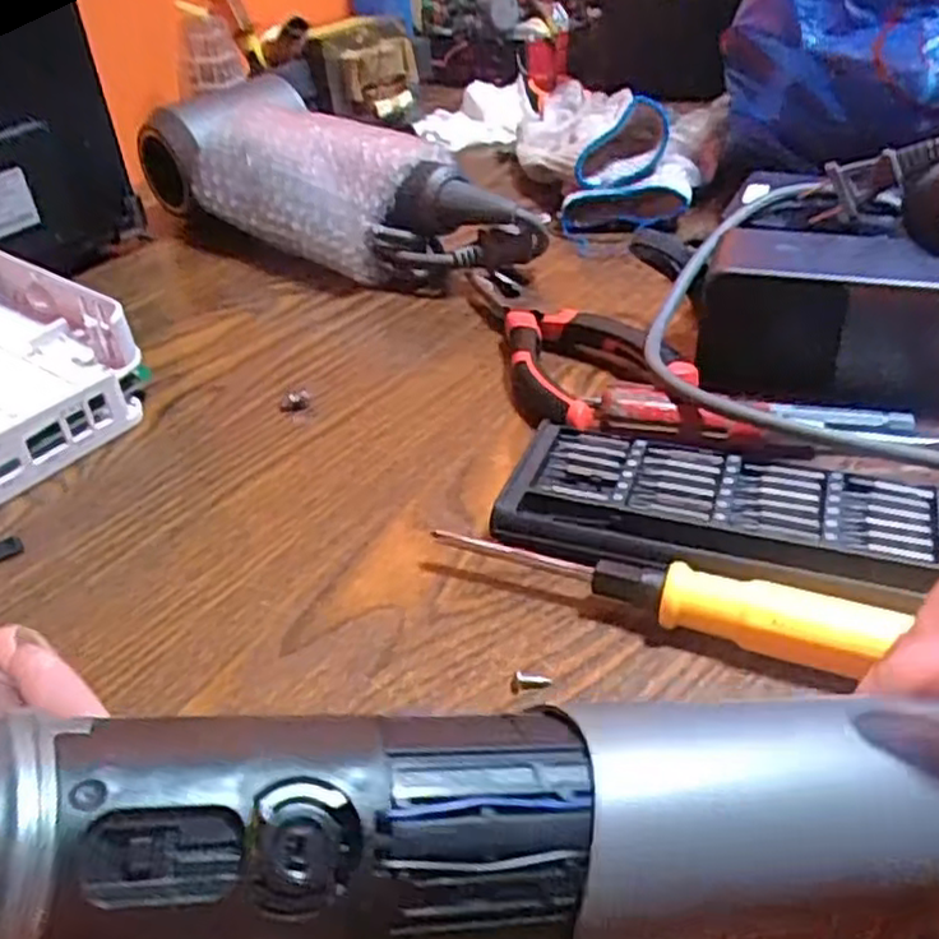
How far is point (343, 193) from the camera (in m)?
0.476
